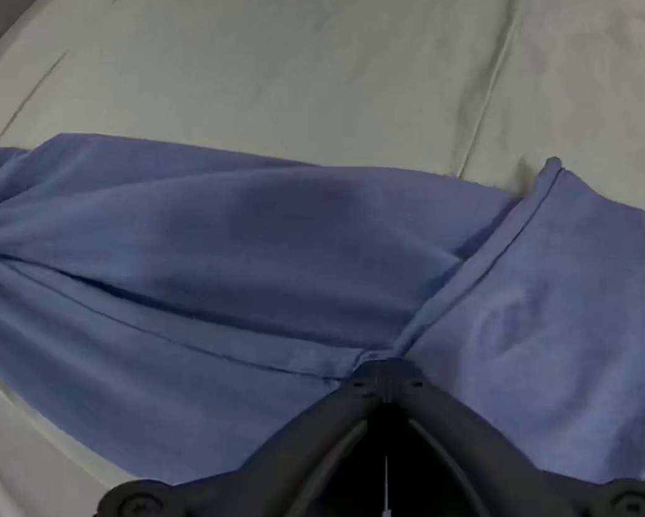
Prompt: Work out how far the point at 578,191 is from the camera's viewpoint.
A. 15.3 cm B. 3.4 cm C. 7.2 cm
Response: A

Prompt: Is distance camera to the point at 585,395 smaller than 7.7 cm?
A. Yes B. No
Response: B

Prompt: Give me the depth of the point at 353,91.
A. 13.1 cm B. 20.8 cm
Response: B

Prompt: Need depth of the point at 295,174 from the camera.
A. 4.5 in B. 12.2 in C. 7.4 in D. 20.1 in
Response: C

